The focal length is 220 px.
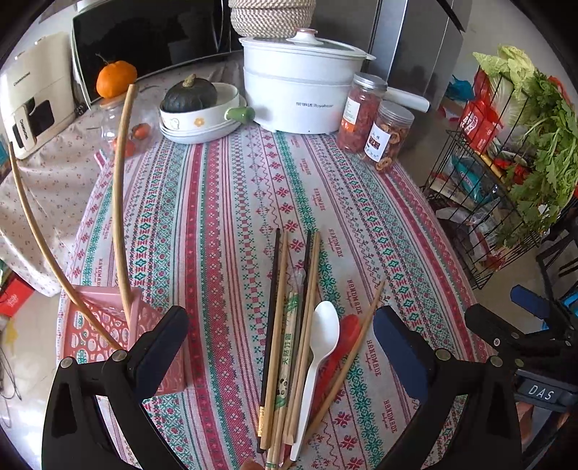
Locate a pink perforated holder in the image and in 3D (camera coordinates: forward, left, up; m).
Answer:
(105, 329), at (0.130, 0.147, -0.071)

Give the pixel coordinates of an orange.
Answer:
(116, 78)

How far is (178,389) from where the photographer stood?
0.155 m

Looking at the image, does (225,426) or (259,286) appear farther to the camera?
(259,286)

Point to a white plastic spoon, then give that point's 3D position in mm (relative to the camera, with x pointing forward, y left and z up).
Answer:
(318, 358), at (182, -33, -104)

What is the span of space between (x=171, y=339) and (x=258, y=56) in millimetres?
386

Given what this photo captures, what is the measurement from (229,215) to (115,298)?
181mm

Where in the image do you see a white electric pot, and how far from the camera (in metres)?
(300, 90), 0.293 metres

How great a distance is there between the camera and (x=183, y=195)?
29.0 centimetres

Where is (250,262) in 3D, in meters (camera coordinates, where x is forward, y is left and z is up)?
(0.246, 0.035, -0.021)

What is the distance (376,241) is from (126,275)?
10.74 inches

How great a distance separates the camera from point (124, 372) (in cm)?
5.4

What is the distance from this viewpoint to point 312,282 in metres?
0.231

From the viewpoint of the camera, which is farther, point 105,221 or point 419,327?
point 105,221

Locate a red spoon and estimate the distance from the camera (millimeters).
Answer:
[343,347], 198 millimeters

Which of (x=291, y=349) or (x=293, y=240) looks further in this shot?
(x=293, y=240)

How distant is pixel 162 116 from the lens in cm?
30.4

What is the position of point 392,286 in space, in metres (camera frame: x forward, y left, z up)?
(0.239, -0.132, -0.051)

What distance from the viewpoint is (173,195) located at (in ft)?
0.948

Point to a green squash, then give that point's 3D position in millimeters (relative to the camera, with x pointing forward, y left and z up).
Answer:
[198, 105], at (300, 141, 232)

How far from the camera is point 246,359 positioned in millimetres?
190

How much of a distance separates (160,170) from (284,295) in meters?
0.284

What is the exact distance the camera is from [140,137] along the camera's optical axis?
1.164 feet
